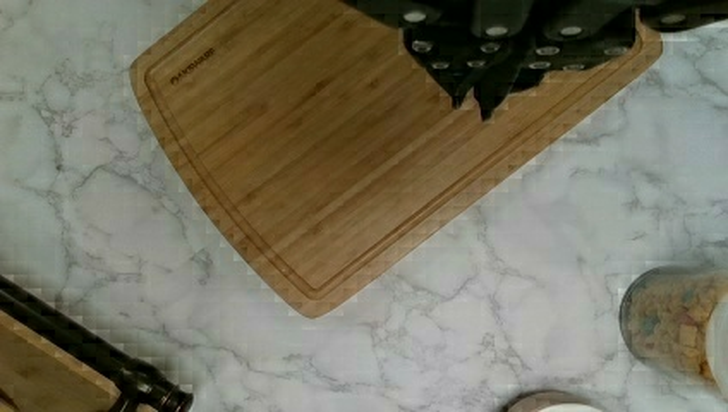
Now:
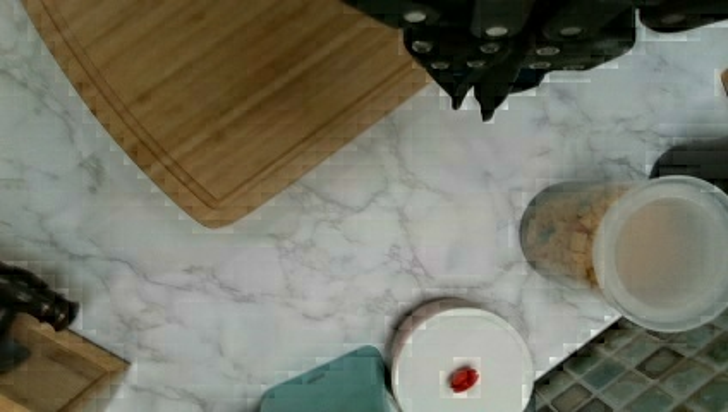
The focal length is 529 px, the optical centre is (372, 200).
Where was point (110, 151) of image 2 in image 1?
[220, 247]
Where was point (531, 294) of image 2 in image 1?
[637, 385]
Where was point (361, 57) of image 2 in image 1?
[448, 151]
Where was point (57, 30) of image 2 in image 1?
[175, 138]
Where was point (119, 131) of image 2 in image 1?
[228, 227]
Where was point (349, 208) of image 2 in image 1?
[440, 295]
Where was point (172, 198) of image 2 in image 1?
[274, 289]
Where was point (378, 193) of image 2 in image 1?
[469, 280]
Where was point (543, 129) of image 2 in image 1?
[635, 213]
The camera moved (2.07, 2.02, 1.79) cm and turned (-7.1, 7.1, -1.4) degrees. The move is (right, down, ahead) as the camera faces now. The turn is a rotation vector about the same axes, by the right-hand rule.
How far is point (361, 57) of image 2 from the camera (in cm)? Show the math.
In image 1: (448, 151)
Lens distortion: small
Corrected for the turn = (448, 151) rotated by (7.1, -7.1, 1.4) degrees = (385, 86)
Shift in y = 86 - 57 = 29 px
Pixels from centre = 86 - 200 = -114 px
Depth = (focal length * move down - pixels from centre * move ahead) / shift = (529 * 2.02 - (-114) * 1.79) / 29 = (1068.58 - (-204.06)) / 29 = 1272.64 / 29 = 43.9 cm
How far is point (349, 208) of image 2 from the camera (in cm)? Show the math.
In image 1: (440, 295)
Lens distortion: small
Corrected for the turn = (440, 295) rotated by (7.1, -7.1, 1.4) degrees = (372, 229)
Shift in x = 372 - 349 = 23 px
Pixels from centre = 372 - 372 = 0 px
Depth = (focal length * move right - pixels from centre * move ahead) / shift = (529 * 2.07 - 0 * 1.79) / 23 = (1095.03 - 0) / 23 = 1095.03 / 23 = 47.6 cm
